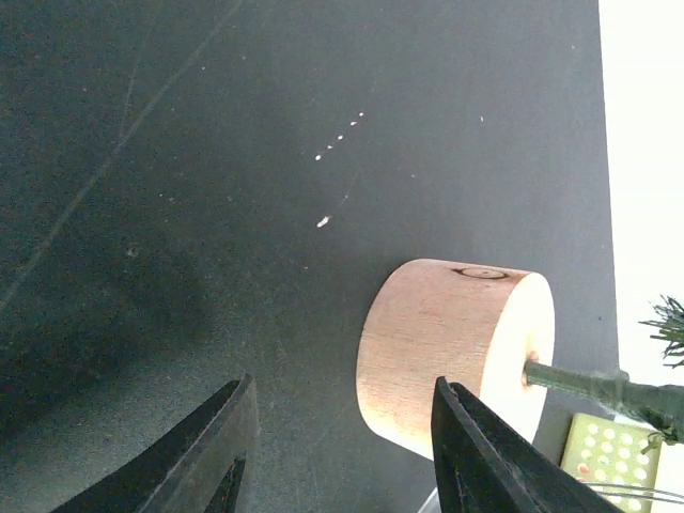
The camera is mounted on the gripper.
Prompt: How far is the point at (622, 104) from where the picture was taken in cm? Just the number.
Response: 46.1

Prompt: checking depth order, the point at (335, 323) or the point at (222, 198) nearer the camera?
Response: point at (222, 198)

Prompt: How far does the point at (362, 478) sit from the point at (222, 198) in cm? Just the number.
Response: 12.8

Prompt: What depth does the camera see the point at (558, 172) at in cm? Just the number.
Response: 33.8

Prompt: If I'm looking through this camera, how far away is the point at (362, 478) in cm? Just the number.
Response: 17.1

